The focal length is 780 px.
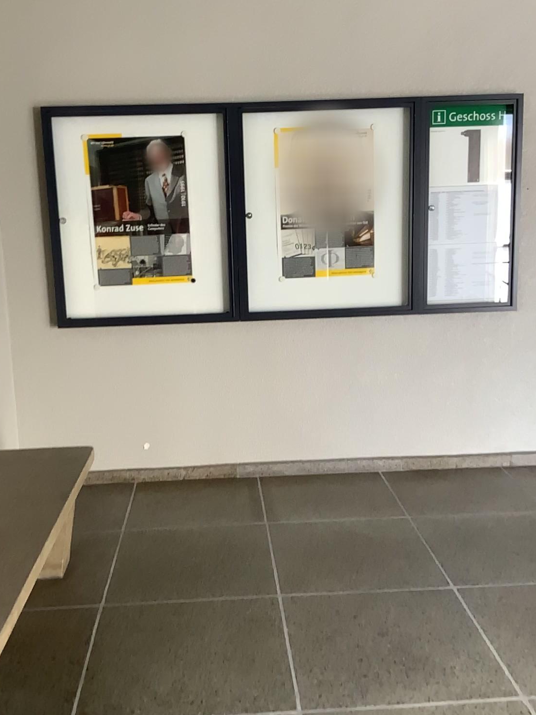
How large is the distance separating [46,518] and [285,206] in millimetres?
2170

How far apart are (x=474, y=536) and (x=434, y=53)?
241 cm

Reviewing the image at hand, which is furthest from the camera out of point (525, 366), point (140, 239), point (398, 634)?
point (525, 366)

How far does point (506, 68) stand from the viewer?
402 cm

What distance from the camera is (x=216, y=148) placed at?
13.1 ft

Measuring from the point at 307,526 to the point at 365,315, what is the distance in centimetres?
123

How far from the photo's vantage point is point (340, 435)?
14.3 feet

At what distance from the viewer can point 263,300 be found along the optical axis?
13.6ft

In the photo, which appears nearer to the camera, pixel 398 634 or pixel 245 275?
pixel 398 634

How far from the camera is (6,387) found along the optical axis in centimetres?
396

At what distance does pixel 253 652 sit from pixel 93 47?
296cm

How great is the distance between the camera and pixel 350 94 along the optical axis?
3.99m

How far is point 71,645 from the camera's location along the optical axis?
2652 millimetres

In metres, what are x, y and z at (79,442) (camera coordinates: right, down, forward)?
(-1.03, 0.46, 4.19)

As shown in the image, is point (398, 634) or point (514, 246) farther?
point (514, 246)

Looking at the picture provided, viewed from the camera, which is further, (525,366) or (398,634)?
(525,366)

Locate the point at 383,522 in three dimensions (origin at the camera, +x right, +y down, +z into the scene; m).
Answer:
(0.54, 0.77, 3.64)

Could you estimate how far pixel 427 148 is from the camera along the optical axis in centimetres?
406

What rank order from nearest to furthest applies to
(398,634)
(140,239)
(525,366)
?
(398,634) < (140,239) < (525,366)

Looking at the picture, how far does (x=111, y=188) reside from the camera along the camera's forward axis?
398 cm

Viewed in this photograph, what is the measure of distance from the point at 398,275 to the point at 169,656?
7.79 feet

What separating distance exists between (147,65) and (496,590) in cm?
294

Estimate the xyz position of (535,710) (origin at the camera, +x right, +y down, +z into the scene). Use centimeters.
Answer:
(78, 103, 230)
